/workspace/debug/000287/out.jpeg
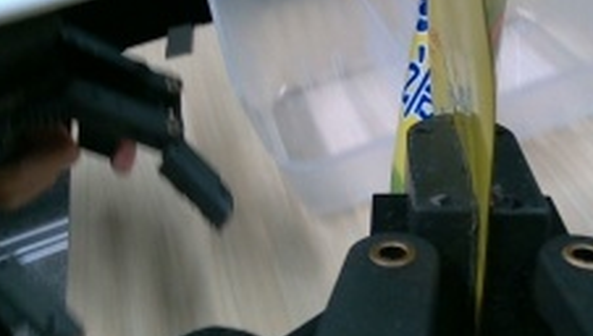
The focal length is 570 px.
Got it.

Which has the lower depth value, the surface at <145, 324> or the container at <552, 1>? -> The surface at <145, 324>
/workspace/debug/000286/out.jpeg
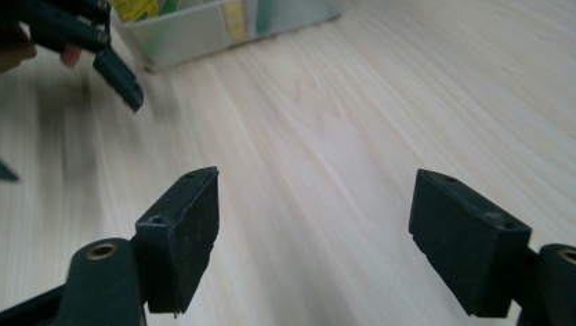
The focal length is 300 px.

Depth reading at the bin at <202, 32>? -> ~0.258 metres
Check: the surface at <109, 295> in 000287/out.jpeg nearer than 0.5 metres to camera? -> Yep
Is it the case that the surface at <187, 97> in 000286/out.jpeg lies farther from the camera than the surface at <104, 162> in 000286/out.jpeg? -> Yep
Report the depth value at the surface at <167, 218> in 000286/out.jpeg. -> ~0.067 metres
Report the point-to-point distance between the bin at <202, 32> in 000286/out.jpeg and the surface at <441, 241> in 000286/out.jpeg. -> ~0.249 metres
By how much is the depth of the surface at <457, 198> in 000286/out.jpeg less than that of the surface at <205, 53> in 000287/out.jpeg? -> 0.404 metres
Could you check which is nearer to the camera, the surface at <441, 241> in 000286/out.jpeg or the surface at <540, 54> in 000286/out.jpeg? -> The surface at <441, 241> in 000286/out.jpeg
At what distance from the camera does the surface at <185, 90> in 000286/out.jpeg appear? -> ~0.262 metres
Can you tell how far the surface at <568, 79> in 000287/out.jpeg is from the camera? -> ~0.293 metres
